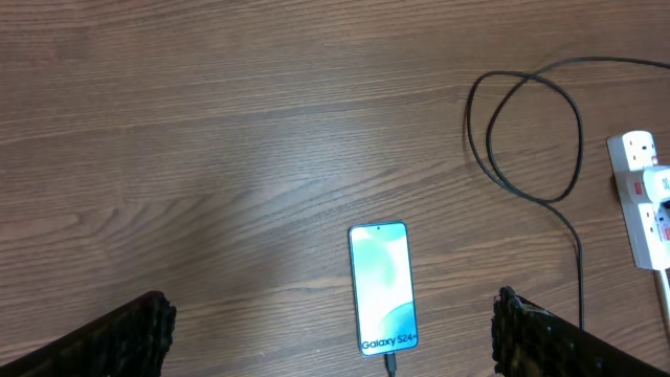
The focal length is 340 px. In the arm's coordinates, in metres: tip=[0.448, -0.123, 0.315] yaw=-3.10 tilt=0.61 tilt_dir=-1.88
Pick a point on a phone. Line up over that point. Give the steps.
Phone: pixel (378, 240)
Where the gripper would land: (271, 245)
Gap right in the picture ≈ 0.129 m
Gap up in the picture ≈ 0.007 m
Picture right, in the arm's axes = (cos(yaw), sin(yaw)) = (cos(-3.10), sin(-3.10)) = (-0.999, -0.042)
Picture up, in the arm's axes = (-sin(yaw), cos(yaw)) = (0.042, -0.999)
Move = gap right * picture right + gap up * picture up = 0.129 * (-0.999, -0.042) + 0.007 * (0.042, -0.999) = (-0.129, -0.012) m
Target = tip + move = (0.448, -0.123) + (-0.129, -0.012) = (0.319, -0.135) m
Distance to move = sqrt((-0.129)^2 + (-0.012)^2) = 0.130 m
Lined up already (within 0.02 m)? 0.130 >= 0.02, so no
